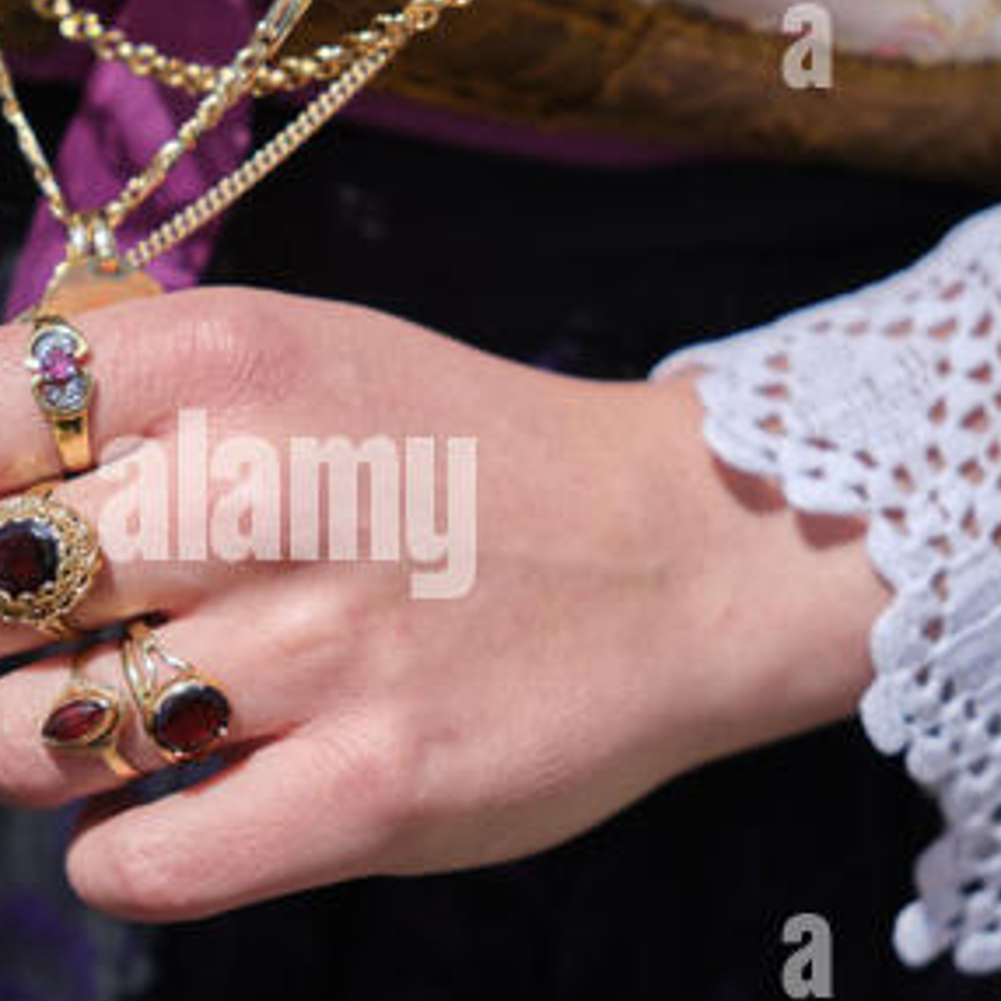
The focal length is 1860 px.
For the log: distance between the ring with small red stone at <61, 386> and the pendant at <92, 285>? Give it in millimeters. Leave out the unit.
Answer: 26
Range to the pendant? Give it in millimeters. Leave out the unit.
Answer: 239
What's the z-distance of the ring with small red stone at <61, 386> from the camera? Give it in millimeters. Leave out the unit.
Answer: 218
Estimate the camera's range to the gold ring with oval red stone at <33, 561>. Give it in millimeters. Leave out the unit.
Answer: 217
Based on this photo, what's the distance between the spot at <985, 817> and the gold ring with oval red stone at <33, 561>? Give it in millimeters. Leave out the unit.
Answer: 130
How far away does the spot at <239, 691> sit from the point where this was shot? Give it in millimeters. Leave out the unit.
Answer: 223
How far is the spot at <442, 771> from where the picture was taken? Give it in millimeters. Leave out the unit.
Answer: 227
